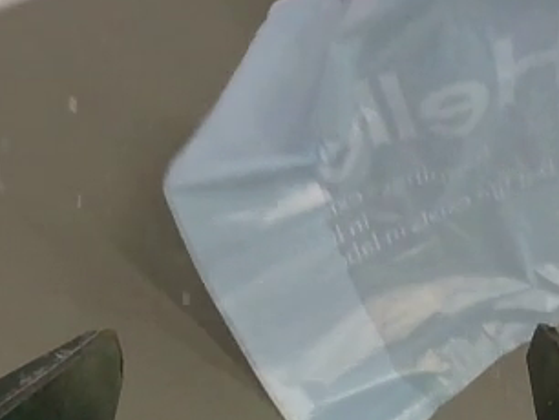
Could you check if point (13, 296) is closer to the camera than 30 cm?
No.
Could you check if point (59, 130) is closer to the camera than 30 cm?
No.
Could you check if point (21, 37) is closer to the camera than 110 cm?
Yes.
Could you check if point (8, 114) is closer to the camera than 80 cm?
Yes.
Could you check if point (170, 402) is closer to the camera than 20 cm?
No.
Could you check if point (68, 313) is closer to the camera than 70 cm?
Yes.
